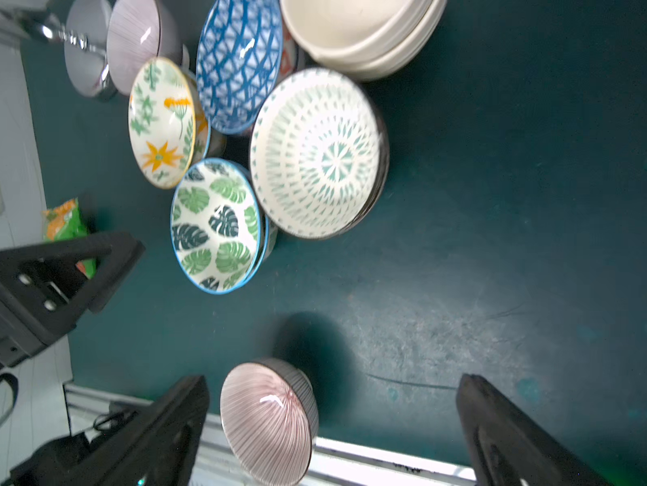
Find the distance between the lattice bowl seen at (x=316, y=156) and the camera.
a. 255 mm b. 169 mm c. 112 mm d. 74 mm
a
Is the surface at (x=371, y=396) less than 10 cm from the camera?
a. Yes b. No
b
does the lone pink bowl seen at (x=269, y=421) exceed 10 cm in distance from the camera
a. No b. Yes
b
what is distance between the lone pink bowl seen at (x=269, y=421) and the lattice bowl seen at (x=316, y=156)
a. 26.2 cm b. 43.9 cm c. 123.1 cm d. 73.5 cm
a
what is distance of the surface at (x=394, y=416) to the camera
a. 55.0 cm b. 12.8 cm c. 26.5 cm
c
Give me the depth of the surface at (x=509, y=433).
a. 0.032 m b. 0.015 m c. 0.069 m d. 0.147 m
c
